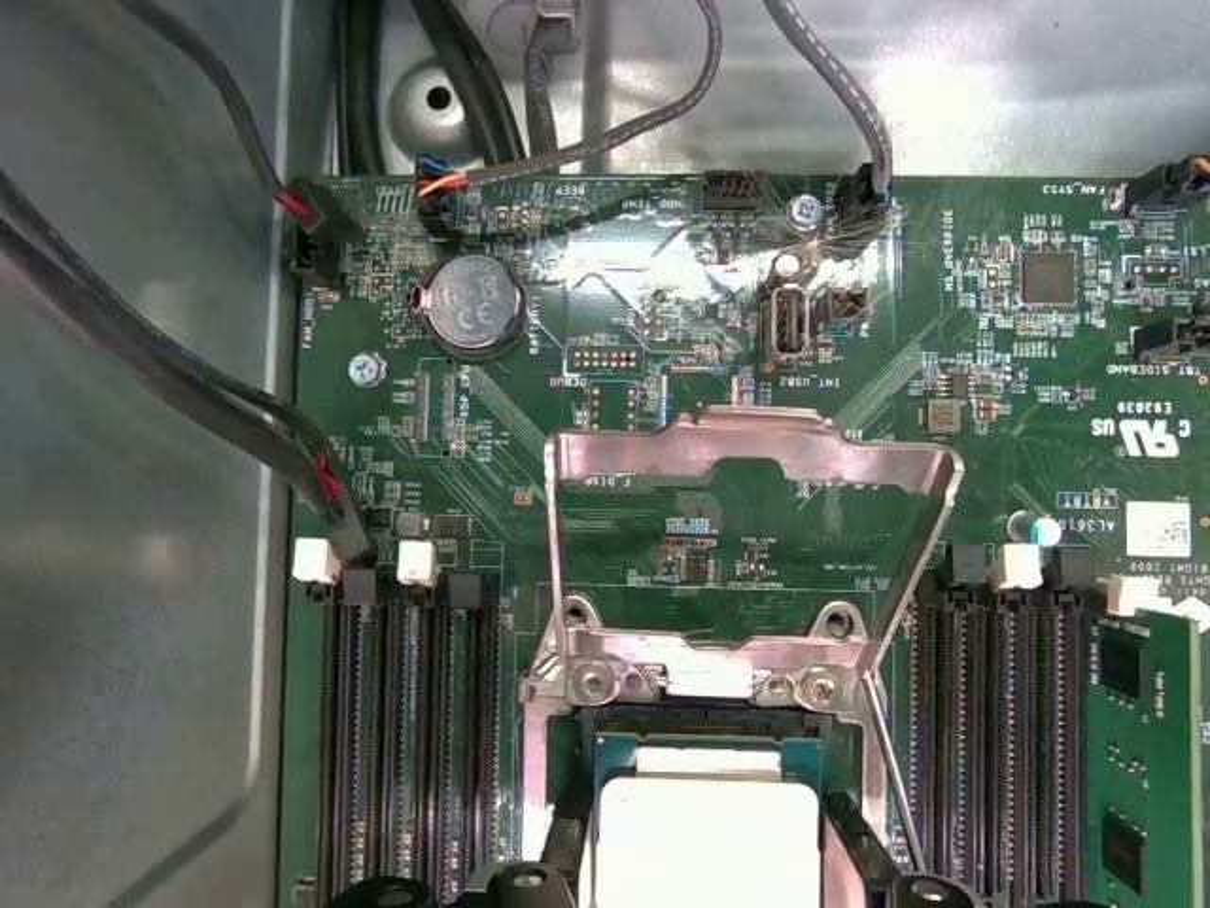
Compared to 34 millimetres, is the coin battery wider? True or false?
False.
what is distance of the coin battery to the camera
Say it as you would aloud.
One hundred fifty-nine millimetres.
